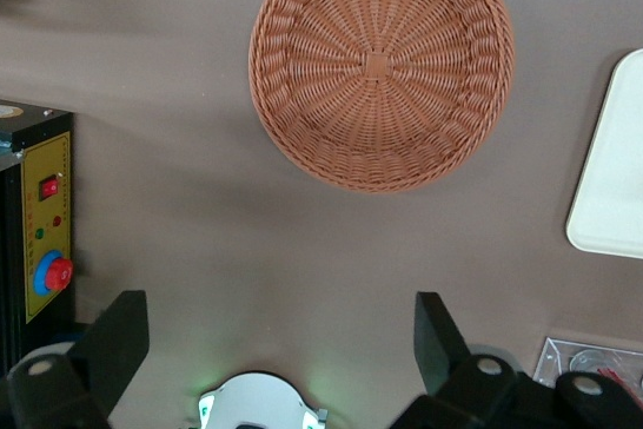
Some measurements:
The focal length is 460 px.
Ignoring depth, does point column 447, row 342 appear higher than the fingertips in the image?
No.
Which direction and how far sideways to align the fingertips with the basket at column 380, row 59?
Around 3.5 inches to the right.
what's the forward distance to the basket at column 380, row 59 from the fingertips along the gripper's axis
15.6 inches ahead.
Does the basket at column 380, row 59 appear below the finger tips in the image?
No.
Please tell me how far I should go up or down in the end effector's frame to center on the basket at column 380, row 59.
Jog 3.8 inches up.
